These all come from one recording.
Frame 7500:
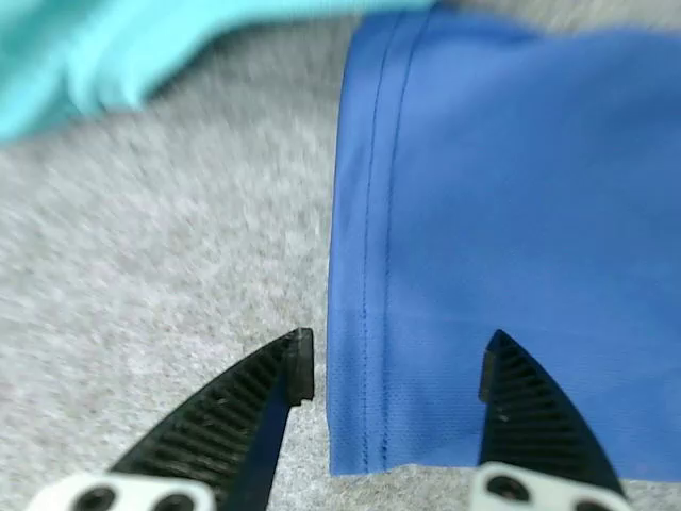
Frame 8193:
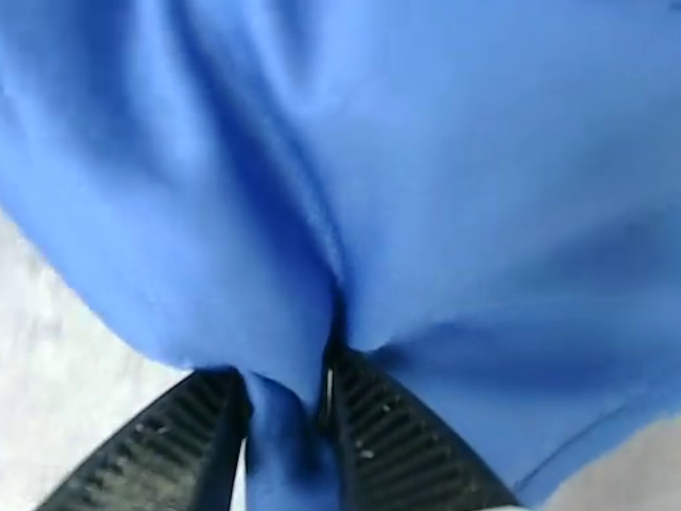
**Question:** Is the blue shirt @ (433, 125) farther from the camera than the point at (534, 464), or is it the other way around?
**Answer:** the point at (534, 464)

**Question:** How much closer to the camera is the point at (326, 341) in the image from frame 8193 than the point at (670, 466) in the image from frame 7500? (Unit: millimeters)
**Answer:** 32 mm

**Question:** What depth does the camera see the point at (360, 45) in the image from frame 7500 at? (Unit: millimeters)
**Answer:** 147 mm

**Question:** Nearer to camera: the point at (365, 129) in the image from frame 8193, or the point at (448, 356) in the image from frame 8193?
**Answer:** the point at (365, 129) in the image from frame 8193

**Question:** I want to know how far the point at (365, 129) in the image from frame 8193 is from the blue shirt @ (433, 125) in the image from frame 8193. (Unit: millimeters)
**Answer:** 13 mm

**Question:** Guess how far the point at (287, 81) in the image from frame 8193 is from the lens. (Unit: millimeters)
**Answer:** 116 mm

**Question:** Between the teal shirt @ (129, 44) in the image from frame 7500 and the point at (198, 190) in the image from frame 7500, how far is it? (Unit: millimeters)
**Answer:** 49 mm

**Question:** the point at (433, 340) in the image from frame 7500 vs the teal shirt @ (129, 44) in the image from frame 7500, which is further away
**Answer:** the point at (433, 340) in the image from frame 7500

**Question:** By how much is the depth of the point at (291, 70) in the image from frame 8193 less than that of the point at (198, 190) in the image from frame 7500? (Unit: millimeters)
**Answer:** 46 mm

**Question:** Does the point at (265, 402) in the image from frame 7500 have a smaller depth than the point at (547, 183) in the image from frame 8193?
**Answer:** yes

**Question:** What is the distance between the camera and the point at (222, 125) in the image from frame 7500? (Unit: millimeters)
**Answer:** 156 mm

